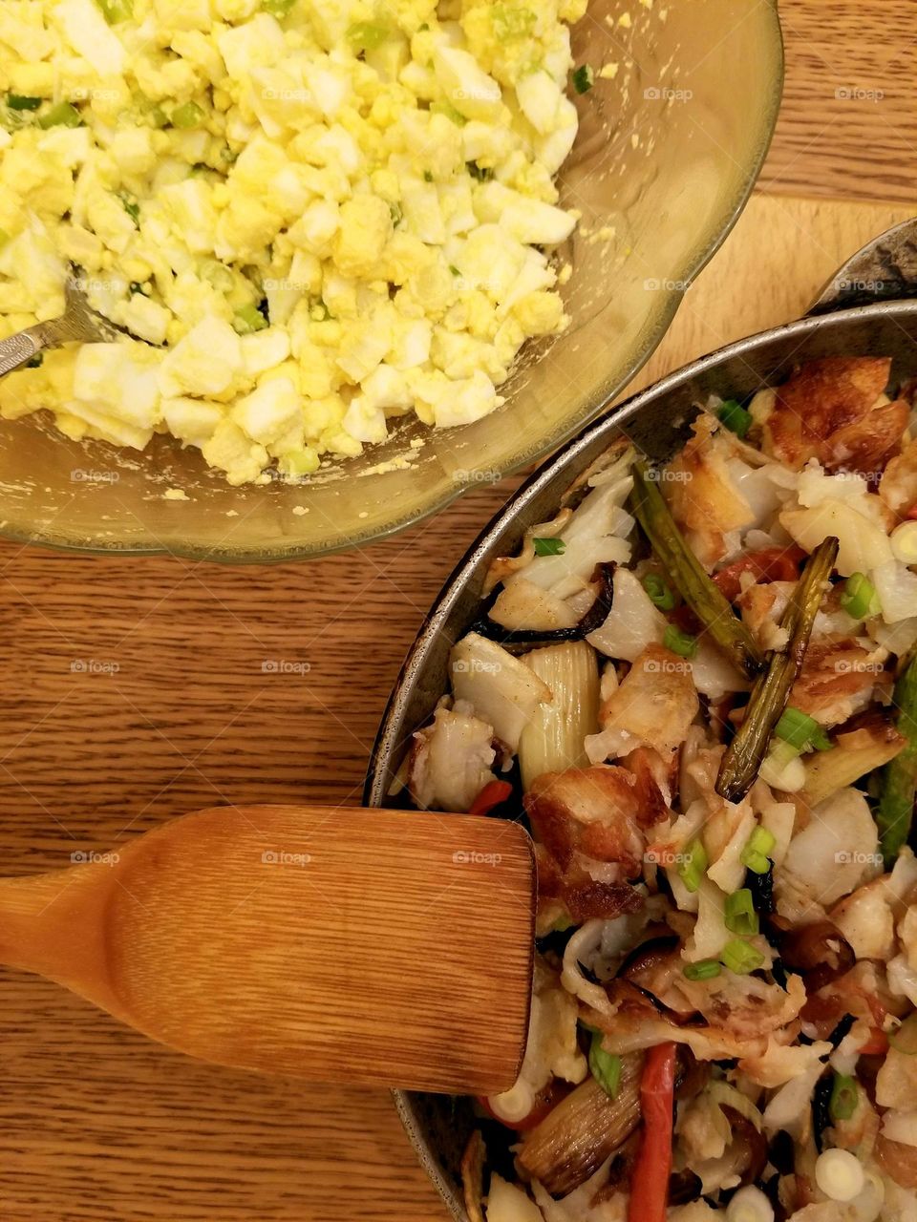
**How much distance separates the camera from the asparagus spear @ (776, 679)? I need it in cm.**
32 centimetres

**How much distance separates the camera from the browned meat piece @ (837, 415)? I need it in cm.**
33 centimetres

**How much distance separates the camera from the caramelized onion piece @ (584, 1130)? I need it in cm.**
32 centimetres

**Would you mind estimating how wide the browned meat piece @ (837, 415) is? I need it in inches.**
1 inch

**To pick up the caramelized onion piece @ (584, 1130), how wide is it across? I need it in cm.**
2 centimetres

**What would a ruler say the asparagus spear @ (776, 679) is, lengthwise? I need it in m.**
0.07 metres

